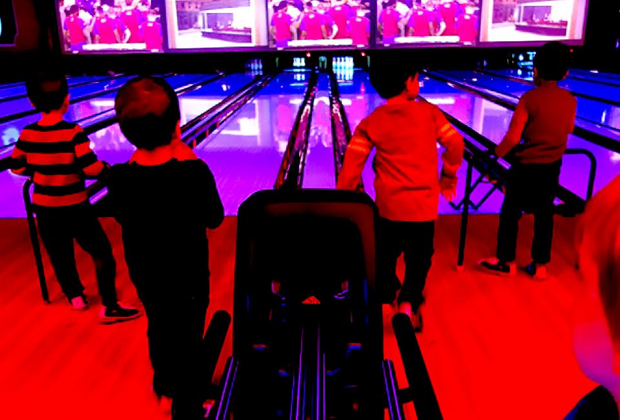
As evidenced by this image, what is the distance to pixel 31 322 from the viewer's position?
7.77ft

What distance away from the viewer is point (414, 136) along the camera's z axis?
1.91m

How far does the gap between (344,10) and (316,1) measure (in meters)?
0.58

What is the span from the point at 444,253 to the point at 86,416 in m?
1.94

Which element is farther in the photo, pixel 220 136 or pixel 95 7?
pixel 95 7

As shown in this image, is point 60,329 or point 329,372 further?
point 60,329

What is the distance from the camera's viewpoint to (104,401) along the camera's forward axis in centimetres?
187

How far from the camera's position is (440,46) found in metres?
10.7

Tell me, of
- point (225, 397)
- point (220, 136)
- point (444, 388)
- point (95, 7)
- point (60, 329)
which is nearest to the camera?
point (225, 397)

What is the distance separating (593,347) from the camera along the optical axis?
0.54 meters

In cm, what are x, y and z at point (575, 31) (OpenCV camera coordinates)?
(506, -339, 1045)

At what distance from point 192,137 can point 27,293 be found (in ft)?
11.3

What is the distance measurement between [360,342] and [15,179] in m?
3.95

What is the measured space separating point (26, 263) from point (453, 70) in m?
11.0

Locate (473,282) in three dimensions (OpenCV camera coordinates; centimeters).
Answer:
(79, 35, 267)

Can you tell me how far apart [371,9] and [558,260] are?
8.87 meters

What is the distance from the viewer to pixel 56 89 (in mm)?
1963

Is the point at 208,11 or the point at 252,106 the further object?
the point at 208,11

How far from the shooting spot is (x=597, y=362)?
1.79 ft

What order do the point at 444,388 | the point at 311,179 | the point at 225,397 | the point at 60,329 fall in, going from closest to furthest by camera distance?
the point at 225,397 → the point at 444,388 → the point at 60,329 → the point at 311,179

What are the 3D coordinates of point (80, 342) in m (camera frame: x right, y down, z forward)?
(-0.92, 0.53, 2.20)

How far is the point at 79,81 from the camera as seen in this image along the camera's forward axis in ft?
36.2

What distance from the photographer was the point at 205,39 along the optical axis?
36.4 ft
